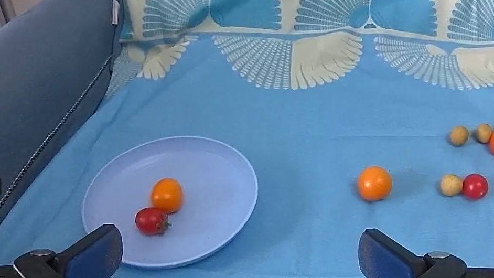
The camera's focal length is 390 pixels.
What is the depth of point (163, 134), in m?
0.53
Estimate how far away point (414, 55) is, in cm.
61.7
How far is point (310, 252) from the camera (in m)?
0.36
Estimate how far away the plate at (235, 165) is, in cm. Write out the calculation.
True size ≈ 19.1 cm
Edges: (84, 228), (256, 177)
Size in pixels = √((256 - 84)² + (228 - 177)²) = 179 px
Depth = focal length · true size / size in pixels = 390 · 19.1 / 179 = 41.6 cm
